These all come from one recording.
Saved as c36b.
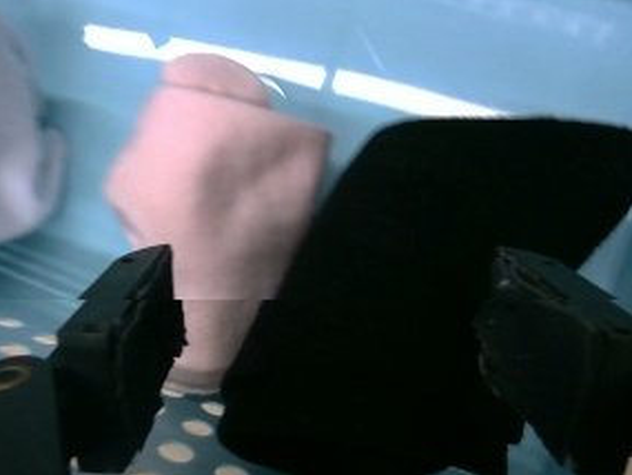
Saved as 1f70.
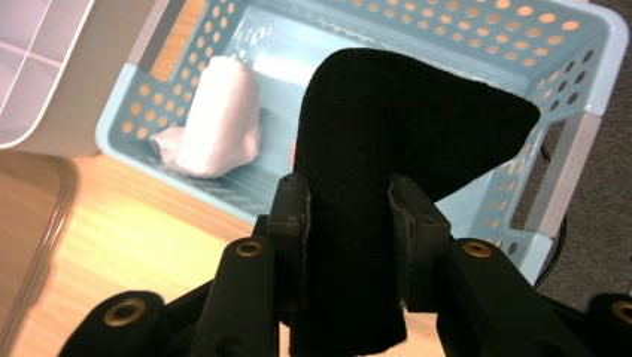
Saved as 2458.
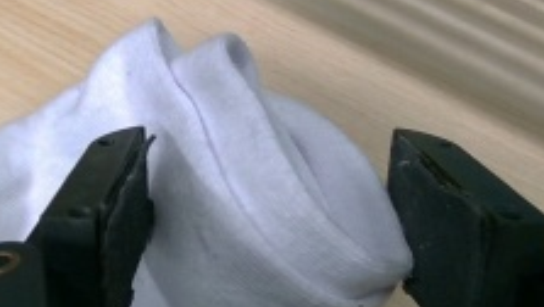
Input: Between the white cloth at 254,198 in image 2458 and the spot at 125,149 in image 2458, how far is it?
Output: 23 millimeters
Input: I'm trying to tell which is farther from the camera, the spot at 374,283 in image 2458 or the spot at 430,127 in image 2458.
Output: the spot at 430,127 in image 2458
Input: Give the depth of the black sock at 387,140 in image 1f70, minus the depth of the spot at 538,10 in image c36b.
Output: -54 millimeters
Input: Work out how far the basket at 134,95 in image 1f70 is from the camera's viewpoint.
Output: 235 millimeters
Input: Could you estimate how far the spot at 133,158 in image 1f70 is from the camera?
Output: 226 millimeters
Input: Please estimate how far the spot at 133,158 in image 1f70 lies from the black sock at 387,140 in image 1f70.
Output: 188 millimeters
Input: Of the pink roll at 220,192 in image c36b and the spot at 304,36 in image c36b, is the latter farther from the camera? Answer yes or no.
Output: yes
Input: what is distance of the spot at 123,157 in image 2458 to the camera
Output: 85 millimeters
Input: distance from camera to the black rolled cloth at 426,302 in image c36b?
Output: 148 millimeters
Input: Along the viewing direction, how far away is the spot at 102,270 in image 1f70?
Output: 302 millimeters
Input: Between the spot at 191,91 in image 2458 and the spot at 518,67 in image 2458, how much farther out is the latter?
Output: 54 millimeters
